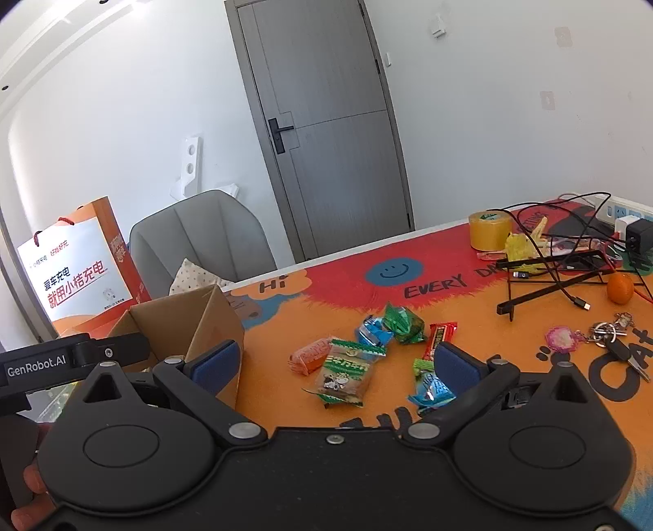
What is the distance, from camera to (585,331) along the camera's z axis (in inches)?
9.95

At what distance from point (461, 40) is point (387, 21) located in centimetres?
73.8

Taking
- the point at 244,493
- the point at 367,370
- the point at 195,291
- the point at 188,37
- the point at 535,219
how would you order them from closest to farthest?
the point at 244,493, the point at 367,370, the point at 195,291, the point at 535,219, the point at 188,37

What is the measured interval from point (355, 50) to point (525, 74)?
1338 mm

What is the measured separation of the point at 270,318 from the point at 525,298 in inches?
14.06

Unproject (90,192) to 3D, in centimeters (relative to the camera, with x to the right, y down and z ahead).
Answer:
(-174.2, -54.7, 160.4)

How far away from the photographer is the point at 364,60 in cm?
160.3

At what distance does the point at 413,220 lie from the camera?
6.838 ft

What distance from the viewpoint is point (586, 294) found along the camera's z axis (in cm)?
30.0

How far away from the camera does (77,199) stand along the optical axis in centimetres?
159.5

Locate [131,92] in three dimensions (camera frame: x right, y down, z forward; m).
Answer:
(-1.337, -1.161, 1.415)

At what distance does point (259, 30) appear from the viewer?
1426 millimetres

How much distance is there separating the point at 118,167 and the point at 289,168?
1201mm

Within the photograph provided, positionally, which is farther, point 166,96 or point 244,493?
point 166,96

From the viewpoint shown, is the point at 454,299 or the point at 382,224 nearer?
the point at 454,299

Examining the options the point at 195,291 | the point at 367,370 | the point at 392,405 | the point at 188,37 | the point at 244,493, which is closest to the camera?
the point at 244,493

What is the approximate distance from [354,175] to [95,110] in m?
1.91

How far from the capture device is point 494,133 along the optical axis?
0.88 m

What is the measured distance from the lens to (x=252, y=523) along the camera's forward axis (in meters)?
0.03

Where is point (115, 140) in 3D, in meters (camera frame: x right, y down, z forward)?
(-1.473, -0.863, 1.519)

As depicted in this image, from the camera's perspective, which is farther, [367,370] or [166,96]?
[166,96]

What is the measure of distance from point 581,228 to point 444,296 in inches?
14.06

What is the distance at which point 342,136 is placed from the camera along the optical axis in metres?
1.80
